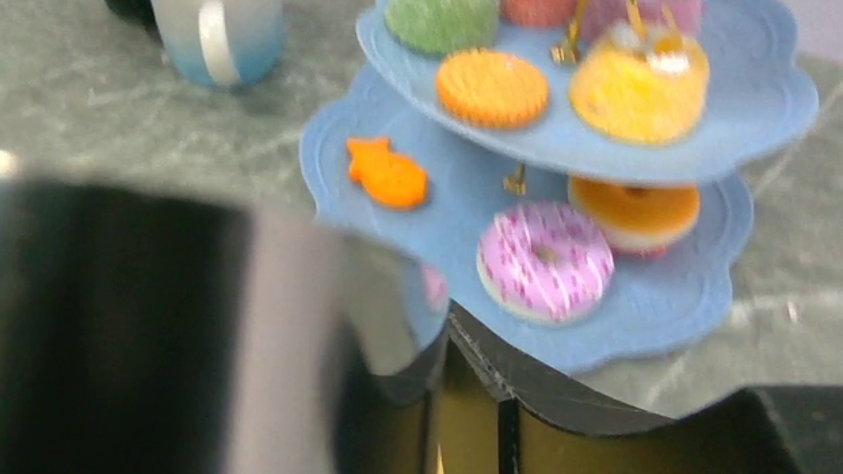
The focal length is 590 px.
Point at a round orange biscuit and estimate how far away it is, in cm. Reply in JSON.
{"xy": [491, 87], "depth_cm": 25.1}
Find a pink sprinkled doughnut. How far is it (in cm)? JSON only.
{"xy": [545, 260], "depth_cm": 29.9}
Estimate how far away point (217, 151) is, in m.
0.39
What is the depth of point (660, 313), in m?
0.30
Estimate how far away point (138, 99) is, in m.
0.41
